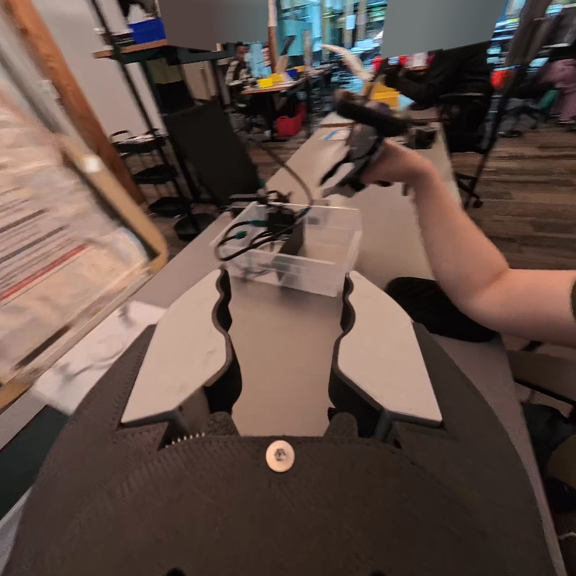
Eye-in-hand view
Input: Tell me if the spot at pixel (269,138) is beyond 1000 centimeters from the camera. True or false?
Output: False.
Input: From the camera, how far is the spot at pixel (78,190)? Use cm.
Output: The spot at pixel (78,190) sits about 35 centimeters away.
Input: Which sits closer to the camera, the spot at pixel (429,132) or the spot at pixel (280,17), in this frame?
Output: Closer: the spot at pixel (429,132)
Input: I need the depth offset of the spot at pixel (545,115) relative to the spot at pixel (369,434), please. Use cm.
Output: Looks like 328 centimeters.
